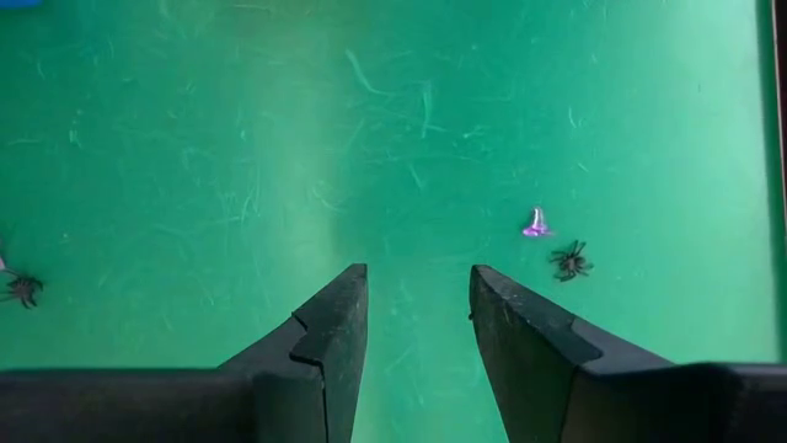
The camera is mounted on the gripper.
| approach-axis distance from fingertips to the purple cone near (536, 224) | 0.191 m |
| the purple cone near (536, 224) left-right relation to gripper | Right |
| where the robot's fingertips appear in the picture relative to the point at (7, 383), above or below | Above |
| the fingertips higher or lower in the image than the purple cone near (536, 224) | Lower |
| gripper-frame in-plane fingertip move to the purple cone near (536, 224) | Right 0.100 m, down 0.054 m |
